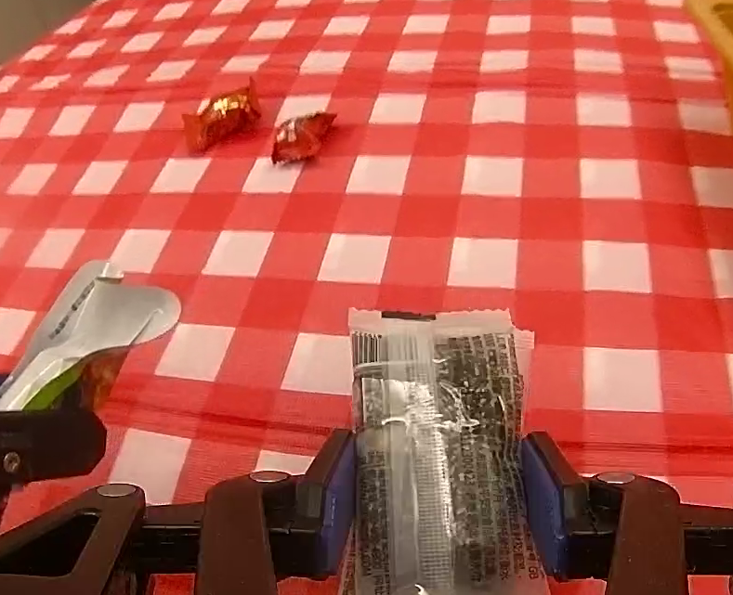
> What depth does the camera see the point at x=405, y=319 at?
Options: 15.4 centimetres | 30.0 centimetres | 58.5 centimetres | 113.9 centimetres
15.4 centimetres
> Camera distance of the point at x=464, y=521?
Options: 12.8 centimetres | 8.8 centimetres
12.8 centimetres
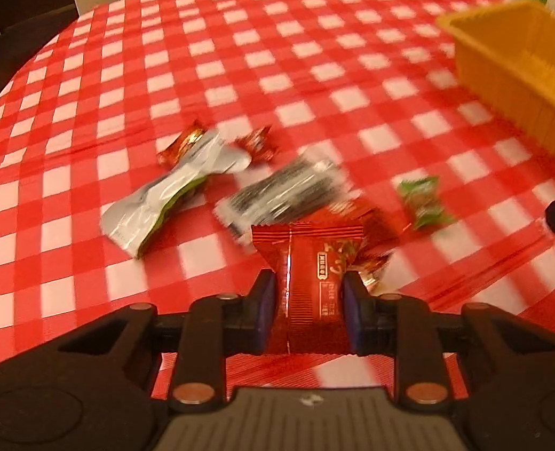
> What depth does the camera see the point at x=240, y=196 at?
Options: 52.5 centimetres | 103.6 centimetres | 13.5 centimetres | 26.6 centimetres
26.6 centimetres
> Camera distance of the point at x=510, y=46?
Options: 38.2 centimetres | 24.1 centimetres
38.2 centimetres
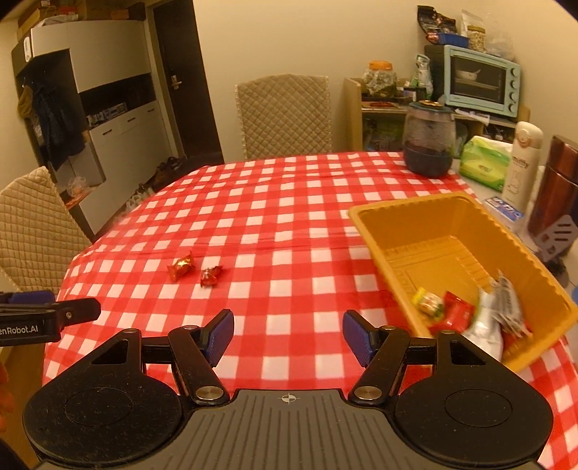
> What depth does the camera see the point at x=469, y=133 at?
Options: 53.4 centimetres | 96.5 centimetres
96.5 centimetres
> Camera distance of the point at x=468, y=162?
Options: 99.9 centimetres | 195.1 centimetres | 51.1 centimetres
51.1 centimetres
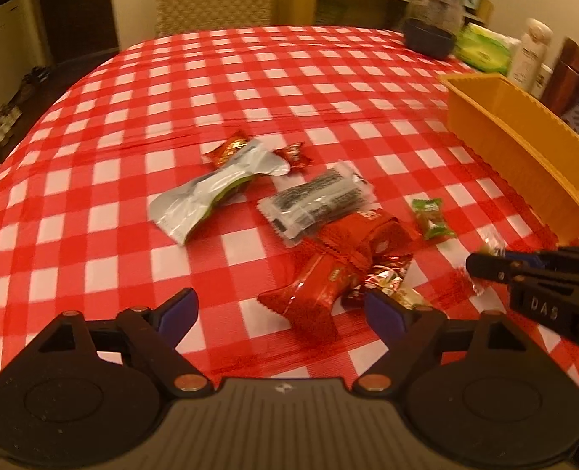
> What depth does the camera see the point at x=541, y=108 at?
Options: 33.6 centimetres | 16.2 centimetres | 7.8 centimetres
33.6 centimetres
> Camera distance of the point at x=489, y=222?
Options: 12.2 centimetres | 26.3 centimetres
26.3 centimetres
